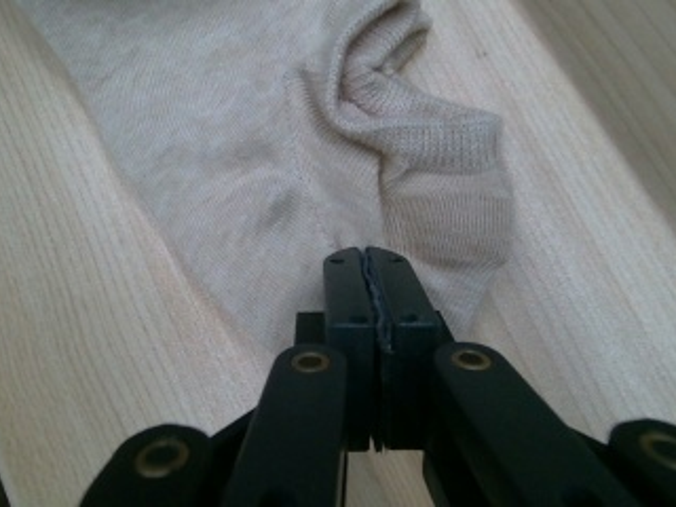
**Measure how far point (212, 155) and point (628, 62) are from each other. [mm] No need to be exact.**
113

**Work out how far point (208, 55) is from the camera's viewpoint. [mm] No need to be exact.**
126

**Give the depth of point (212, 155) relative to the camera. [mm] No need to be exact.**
121

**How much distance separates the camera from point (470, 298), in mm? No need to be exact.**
113

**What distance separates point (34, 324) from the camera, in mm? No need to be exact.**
116

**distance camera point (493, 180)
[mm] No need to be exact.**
118

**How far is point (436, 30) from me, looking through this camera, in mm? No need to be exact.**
125

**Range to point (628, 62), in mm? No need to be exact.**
123

